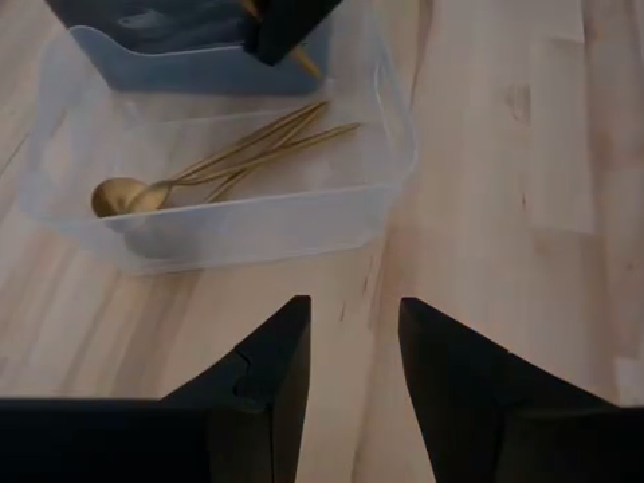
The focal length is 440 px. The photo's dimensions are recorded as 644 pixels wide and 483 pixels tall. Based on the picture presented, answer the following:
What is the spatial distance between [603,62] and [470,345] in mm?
385

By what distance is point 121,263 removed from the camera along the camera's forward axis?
0.885 ft

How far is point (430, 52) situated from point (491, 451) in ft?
1.176

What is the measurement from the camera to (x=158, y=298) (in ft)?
0.866

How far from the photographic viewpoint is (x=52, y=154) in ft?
1.025

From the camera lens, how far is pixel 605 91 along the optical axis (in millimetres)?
342

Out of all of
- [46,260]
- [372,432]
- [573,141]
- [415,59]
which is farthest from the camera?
[415,59]

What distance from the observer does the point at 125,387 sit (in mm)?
241

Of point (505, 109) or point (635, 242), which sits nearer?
point (635, 242)

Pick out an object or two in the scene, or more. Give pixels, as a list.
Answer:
- clear container [333, 220]

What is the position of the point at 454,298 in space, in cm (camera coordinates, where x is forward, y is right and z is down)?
(26.5, 8.1, 3.5)

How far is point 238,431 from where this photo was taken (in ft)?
0.141

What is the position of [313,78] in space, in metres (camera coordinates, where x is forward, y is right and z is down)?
(0.328, -0.007, -0.123)

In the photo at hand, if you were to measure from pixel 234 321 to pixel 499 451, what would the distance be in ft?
0.701

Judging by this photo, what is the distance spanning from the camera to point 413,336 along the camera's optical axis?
9.2 centimetres

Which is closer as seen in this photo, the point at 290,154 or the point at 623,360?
the point at 623,360

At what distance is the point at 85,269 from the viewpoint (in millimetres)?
272

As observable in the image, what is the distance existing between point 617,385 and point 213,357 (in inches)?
9.06
